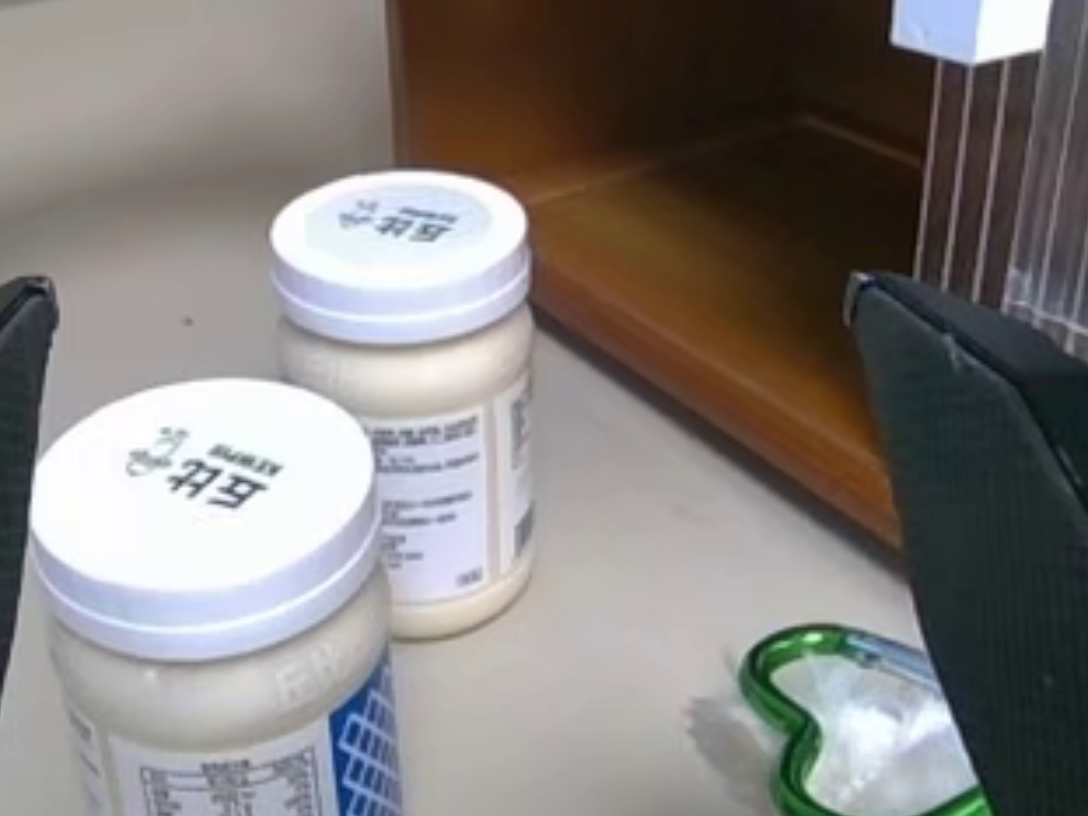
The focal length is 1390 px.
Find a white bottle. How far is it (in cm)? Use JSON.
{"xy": [404, 271], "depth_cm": 26.6}
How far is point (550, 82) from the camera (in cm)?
42.1
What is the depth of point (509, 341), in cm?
27.6
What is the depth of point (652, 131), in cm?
44.4
